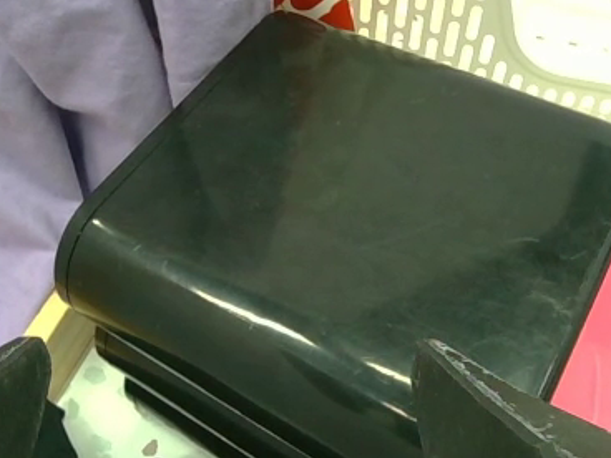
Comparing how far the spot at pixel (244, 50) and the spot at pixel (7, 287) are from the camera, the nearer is the spot at pixel (244, 50).
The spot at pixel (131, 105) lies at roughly 32.7 cm from the camera.
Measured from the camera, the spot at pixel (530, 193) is 25.9 cm away.
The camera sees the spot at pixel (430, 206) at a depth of 25.7 cm.
